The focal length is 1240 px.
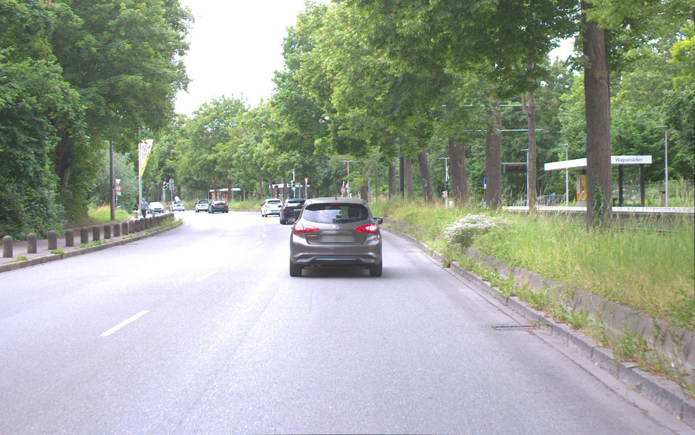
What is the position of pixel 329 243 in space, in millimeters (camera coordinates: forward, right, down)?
(22588, -283, 541)

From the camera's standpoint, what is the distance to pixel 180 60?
59036mm

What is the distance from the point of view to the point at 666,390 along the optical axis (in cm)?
911

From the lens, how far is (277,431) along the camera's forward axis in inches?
328

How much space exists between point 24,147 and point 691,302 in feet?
104

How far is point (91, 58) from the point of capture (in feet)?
177

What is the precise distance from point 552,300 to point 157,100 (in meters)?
43.0

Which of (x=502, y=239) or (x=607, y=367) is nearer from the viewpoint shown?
(x=607, y=367)

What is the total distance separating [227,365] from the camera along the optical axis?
11.5 metres

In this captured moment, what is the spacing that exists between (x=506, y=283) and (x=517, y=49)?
263 inches

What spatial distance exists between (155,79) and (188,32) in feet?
16.1

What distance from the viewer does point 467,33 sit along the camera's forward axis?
23890 millimetres

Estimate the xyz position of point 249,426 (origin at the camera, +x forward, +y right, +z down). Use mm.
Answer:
(8355, -647, 1423)

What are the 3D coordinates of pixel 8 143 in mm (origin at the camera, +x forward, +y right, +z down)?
(38618, -10491, -2169)

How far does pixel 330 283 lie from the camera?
2216cm

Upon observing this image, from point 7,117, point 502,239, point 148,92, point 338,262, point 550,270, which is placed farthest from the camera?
point 148,92

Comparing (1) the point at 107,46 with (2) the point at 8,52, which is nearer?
(2) the point at 8,52

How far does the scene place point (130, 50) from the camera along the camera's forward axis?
2065 inches

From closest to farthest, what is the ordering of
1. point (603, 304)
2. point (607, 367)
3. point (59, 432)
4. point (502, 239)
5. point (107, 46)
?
1. point (59, 432)
2. point (607, 367)
3. point (603, 304)
4. point (502, 239)
5. point (107, 46)

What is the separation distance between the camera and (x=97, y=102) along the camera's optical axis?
52.1 m

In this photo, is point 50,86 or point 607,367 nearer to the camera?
point 607,367

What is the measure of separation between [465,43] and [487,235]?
14.1 feet

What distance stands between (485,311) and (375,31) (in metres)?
6.78
